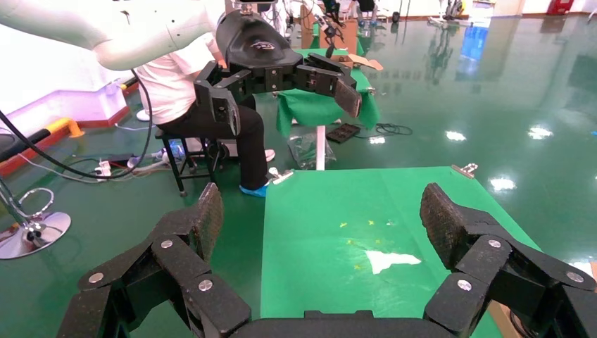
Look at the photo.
Input: What's the depth to pixel column 497, row 308?
Output: 52.0 centimeters
Input: Given 50 centimeters, is pixel column 447, row 179 nearer the camera than that? Write 1 for yes and 0 for no.
Output: 0
Input: What's the distance to pixel column 336, row 258 from the camera position?
Output: 62.5 centimeters
Input: Estimate how far pixel column 274, row 258 lies from pixel column 301, row 186 in the physical scene.
Output: 24.8 centimeters
